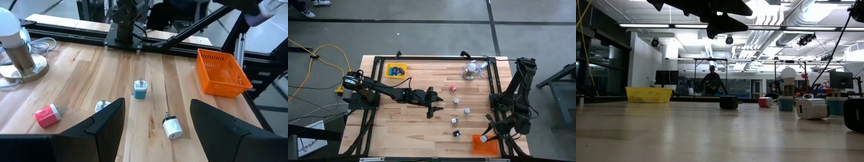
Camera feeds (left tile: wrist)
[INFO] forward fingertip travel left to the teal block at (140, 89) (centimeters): 21.3
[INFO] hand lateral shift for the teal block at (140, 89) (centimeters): left: 2.1
